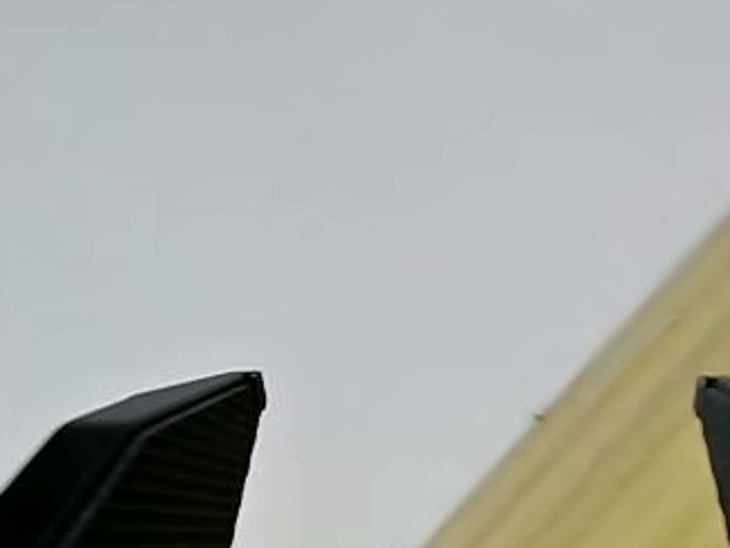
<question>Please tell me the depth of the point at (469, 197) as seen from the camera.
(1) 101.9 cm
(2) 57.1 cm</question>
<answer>(2)</answer>
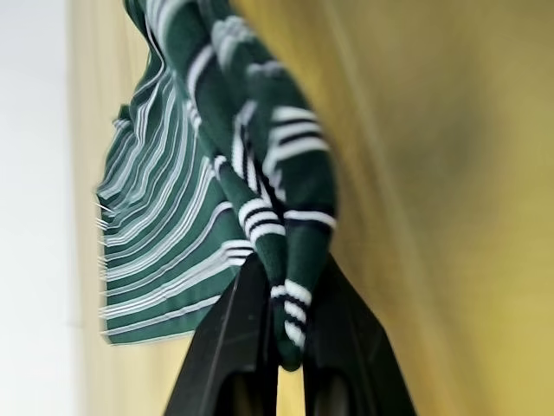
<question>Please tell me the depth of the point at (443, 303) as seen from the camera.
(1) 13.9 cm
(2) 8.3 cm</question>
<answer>(2)</answer>
